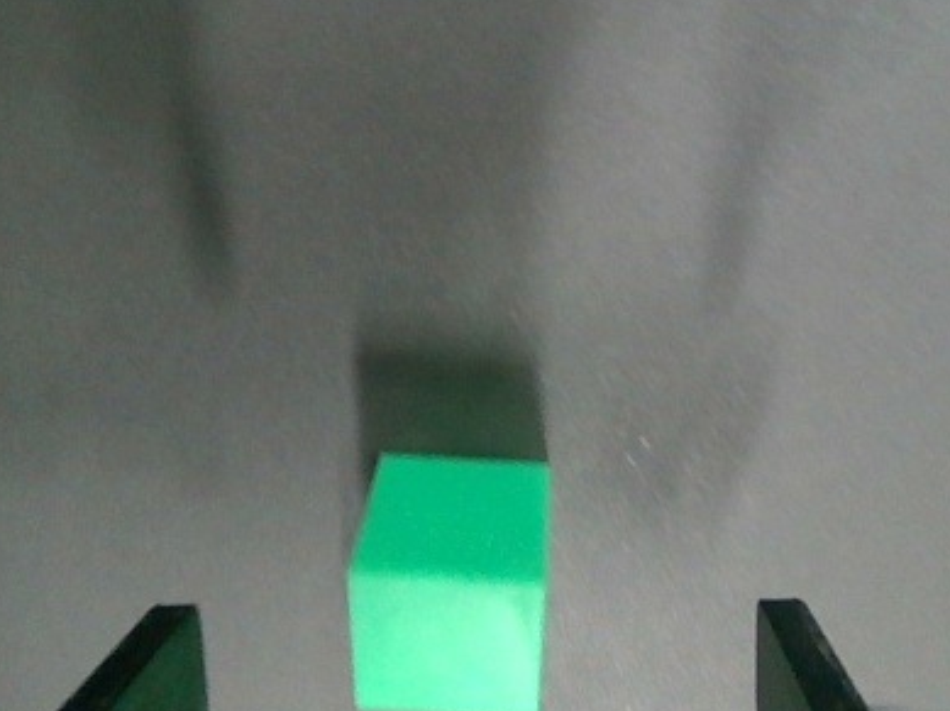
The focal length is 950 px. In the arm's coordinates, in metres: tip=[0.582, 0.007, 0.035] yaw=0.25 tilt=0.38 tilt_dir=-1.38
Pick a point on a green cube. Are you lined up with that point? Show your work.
Green cube: pixel (455, 587)
Where the gripper would land: (485, 642)
Offset right in the picture: about -0.004 m
Offset up in the picture: about 0.011 m
Picture right, in the arm's axes = (cos(yaw), sin(yaw)) = (cos(0.25), sin(0.25)) = (0.969, 0.247)
Picture up, in the arm's axes = (-sin(yaw), cos(yaw)) = (-0.247, 0.969)
Move = offset right * picture right + offset up * picture up = -0.004 * (0.969, 0.247) + 0.011 * (-0.247, 0.969) = (-0.007, 0.010) m
Target = tip + move = (0.582, 0.007) + (-0.007, 0.010) = (0.575, 0.017) m
Length of the move = sqrt((-0.007)^2 + 0.010^2) = 0.012 m
Lined up (within 0.02 m)? 0.012 < 0.02, so yes
